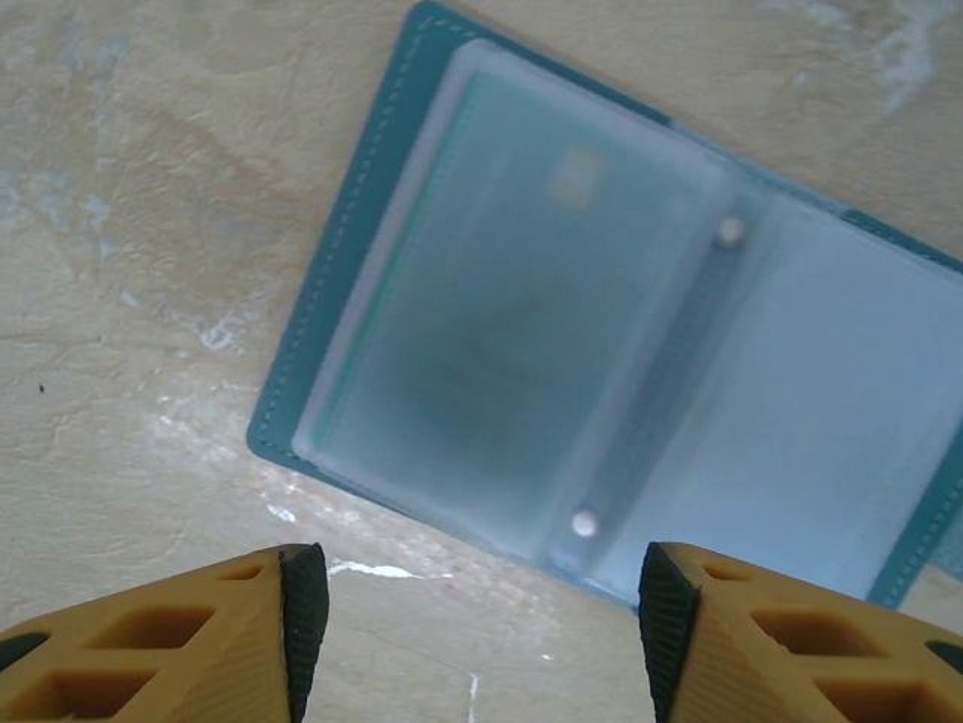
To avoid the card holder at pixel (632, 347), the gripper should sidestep left.
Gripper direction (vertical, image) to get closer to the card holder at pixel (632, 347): up.
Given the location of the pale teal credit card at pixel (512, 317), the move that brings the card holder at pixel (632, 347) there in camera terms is 1in to the left, 0in up and 0in forward.
